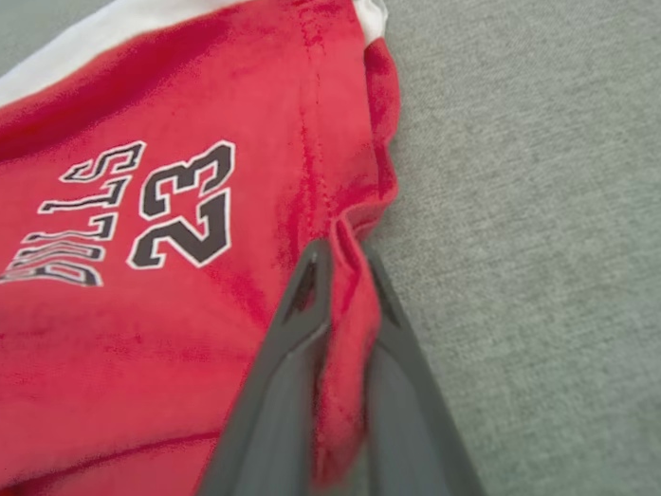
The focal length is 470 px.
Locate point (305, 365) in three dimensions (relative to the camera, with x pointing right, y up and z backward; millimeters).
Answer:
(-4, -18, -75)

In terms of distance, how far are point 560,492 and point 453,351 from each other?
3.1 centimetres

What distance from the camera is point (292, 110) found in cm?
12.7

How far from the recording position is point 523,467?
0.090m

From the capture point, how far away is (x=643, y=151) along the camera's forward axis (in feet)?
0.367

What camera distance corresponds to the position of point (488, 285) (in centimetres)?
10.6

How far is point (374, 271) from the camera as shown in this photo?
0.088m

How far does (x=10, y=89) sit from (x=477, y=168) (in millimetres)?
144

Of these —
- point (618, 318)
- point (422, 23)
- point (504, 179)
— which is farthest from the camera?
point (422, 23)

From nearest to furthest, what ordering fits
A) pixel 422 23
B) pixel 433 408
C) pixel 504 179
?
pixel 433 408
pixel 504 179
pixel 422 23

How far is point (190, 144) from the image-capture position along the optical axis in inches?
5.20

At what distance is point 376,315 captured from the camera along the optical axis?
0.081 metres

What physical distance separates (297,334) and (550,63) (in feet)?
0.364

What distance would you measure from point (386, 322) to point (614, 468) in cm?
5.0

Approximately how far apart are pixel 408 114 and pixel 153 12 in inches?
3.28

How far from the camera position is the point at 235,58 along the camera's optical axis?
0.465 ft

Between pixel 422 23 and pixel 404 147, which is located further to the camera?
pixel 422 23

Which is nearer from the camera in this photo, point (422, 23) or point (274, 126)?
point (274, 126)

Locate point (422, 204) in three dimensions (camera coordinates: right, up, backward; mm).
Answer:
(24, 11, -119)

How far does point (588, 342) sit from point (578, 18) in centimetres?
10.2

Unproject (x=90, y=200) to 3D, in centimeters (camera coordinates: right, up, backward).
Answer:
(-6.9, 1.4, -13.3)

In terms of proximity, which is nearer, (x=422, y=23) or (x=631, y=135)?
(x=631, y=135)

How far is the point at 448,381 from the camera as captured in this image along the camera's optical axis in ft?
0.325
